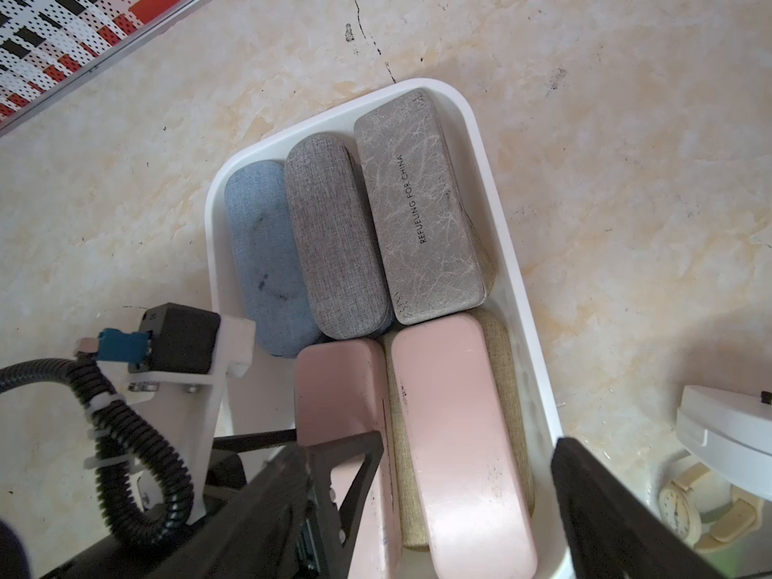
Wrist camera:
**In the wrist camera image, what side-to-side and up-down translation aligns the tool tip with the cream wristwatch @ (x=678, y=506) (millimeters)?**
Right: 181 mm, then down: 148 mm

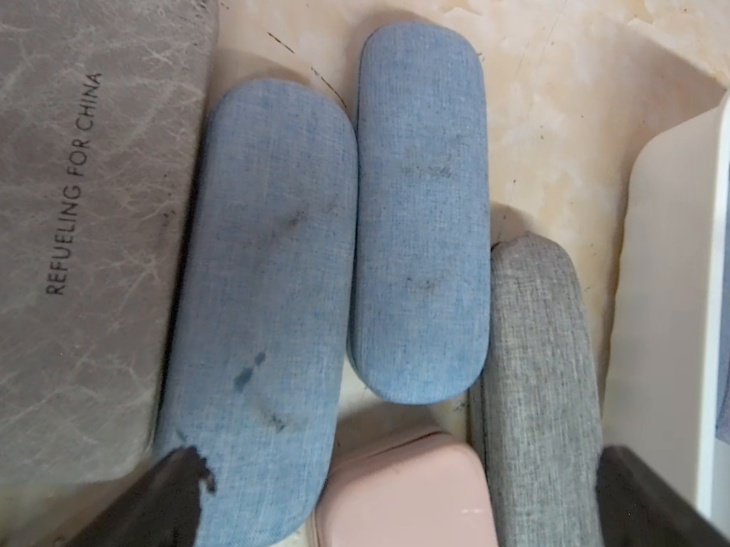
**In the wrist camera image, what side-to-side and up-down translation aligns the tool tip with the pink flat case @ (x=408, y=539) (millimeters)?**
Right: 6 mm, then down: 89 mm

